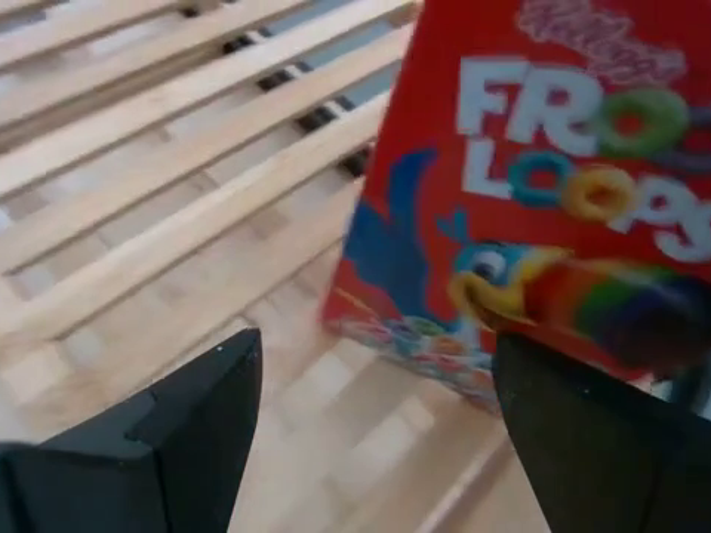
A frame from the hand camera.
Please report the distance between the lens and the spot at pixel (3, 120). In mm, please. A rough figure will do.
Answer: 167 mm
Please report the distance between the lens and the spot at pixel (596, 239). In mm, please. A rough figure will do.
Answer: 90 mm
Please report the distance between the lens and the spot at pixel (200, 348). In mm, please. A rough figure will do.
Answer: 152 mm
